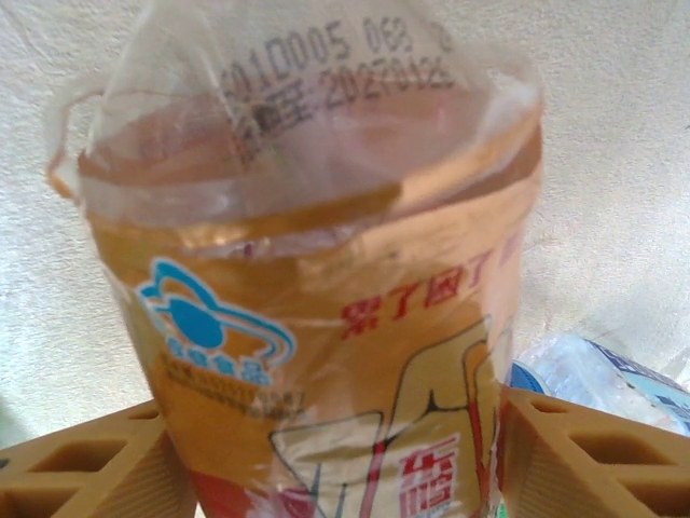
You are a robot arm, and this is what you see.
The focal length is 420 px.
need distance the orange-labelled bottle at (323, 324) to the point at (195, 292) Answer: 1.6 cm
Give me the depth of the orange-labelled bottle at (323, 324). Answer: 5.1 cm
Figure out the depth difference between the point at (547, 343) and the closer point at (636, 173) Answer: 3.2 cm
Can you tell how far the point at (220, 77) is from the camera? Answer: 6.7 cm
What is the distance between the camera and the point at (33, 94)? Answer: 6.7 cm
